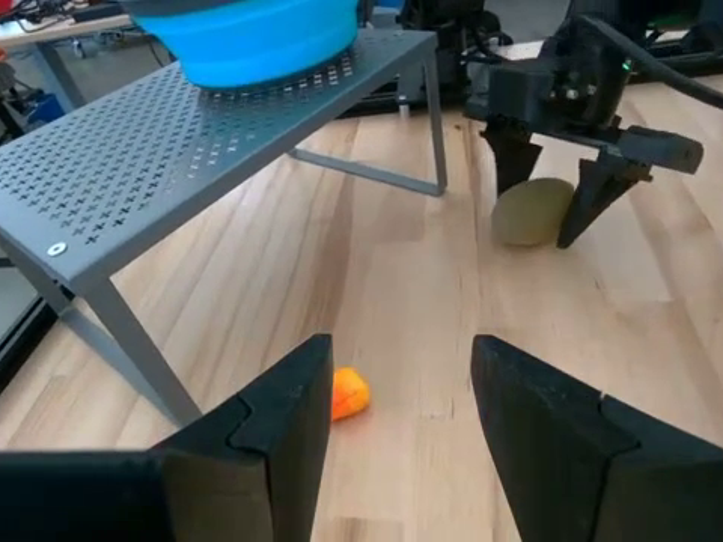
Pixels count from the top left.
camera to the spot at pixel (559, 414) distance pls ~6.8 cm
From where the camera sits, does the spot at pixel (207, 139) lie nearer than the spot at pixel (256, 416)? No
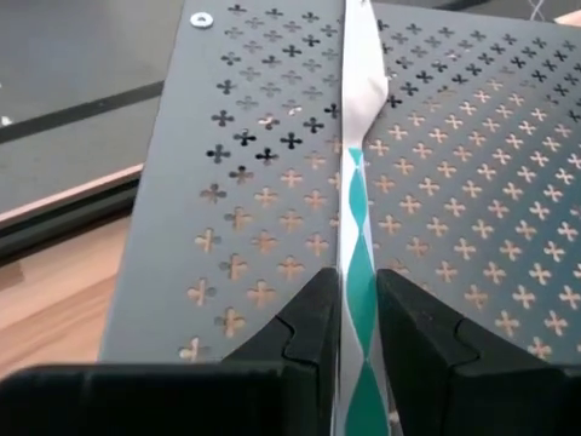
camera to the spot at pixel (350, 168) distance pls ~11.7 cm
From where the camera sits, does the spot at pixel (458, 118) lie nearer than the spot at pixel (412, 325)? No
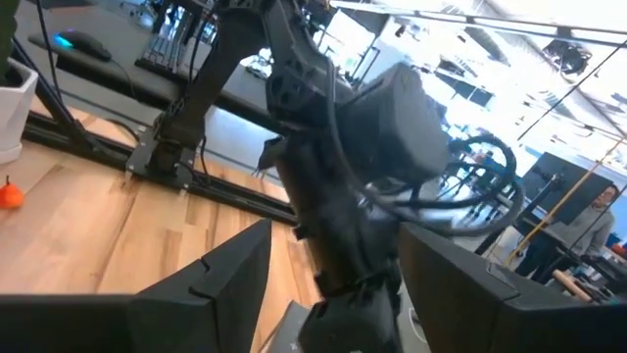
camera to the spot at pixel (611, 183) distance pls ~207.2 cm
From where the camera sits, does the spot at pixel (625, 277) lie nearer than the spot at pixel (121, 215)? No
